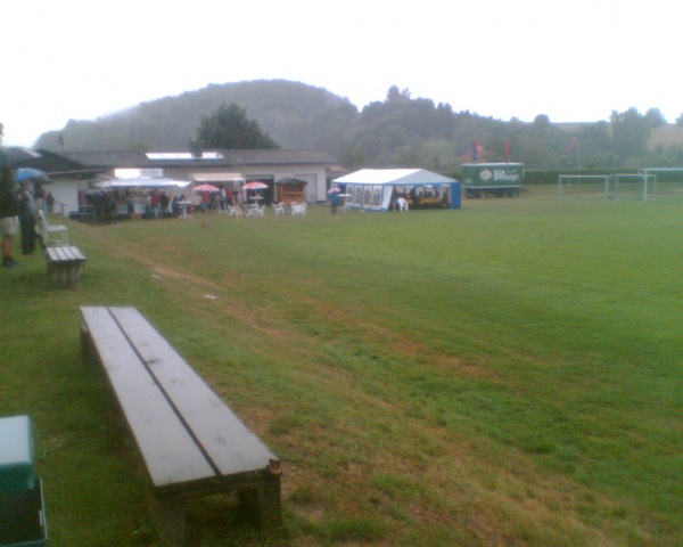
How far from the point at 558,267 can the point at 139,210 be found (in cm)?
3042

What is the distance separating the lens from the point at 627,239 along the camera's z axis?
2622 cm

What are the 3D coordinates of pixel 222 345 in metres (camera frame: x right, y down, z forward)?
(-1.31, 0.80, 8.53)

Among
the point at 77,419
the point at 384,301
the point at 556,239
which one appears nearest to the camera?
the point at 77,419

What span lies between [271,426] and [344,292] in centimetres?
924

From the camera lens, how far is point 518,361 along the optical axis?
950 centimetres

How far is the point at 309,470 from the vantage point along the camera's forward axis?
484 centimetres

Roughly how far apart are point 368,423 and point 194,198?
4956 centimetres

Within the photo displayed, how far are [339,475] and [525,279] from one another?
1188cm

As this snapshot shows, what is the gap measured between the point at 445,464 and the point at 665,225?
99.3 ft

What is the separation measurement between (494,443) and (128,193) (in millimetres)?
41497

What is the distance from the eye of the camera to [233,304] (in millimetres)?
13258

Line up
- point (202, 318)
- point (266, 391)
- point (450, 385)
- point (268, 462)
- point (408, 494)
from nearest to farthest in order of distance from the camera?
point (268, 462)
point (408, 494)
point (266, 391)
point (450, 385)
point (202, 318)

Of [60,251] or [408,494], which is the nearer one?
[408,494]

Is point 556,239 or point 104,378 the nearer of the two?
point 104,378

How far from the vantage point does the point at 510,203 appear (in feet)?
181

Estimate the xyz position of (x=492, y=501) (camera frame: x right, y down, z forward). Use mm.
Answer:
(991, 1500, 5086)

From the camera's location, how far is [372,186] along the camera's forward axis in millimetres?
50281

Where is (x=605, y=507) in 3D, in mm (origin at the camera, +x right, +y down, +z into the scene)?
(1946, 1727, 5715)

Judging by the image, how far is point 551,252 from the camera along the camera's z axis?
22297 mm

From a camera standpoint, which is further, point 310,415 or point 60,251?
point 60,251

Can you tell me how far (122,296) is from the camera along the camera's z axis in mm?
11125

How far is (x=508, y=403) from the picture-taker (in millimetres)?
8055
